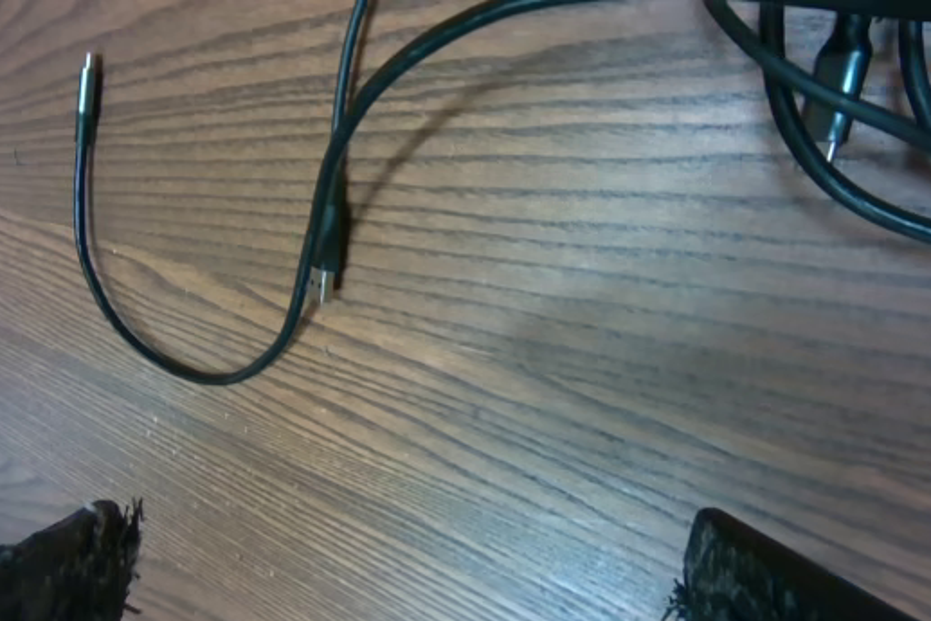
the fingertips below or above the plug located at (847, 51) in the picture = below
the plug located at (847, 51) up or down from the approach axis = up
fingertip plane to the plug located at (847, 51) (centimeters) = 8.0
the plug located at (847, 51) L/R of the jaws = right
